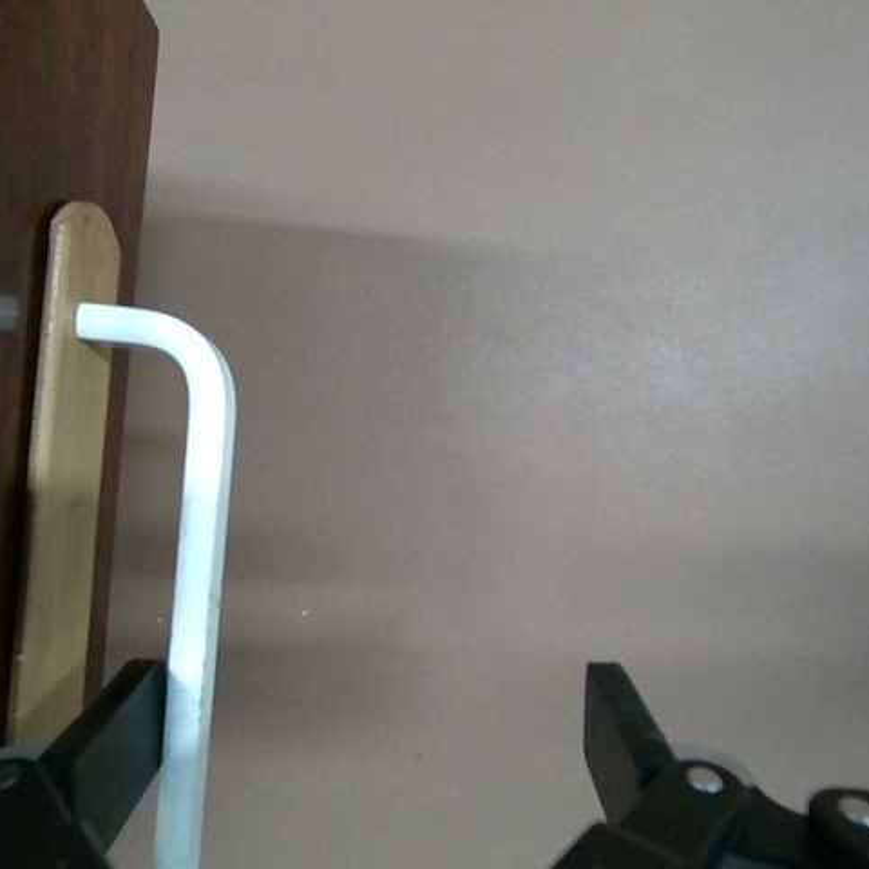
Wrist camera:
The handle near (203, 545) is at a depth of 0.138 m.
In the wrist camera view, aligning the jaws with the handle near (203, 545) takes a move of 0.033 m to the left and 0.044 m up.
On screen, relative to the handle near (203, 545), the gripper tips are lower.
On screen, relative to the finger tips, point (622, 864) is lower.
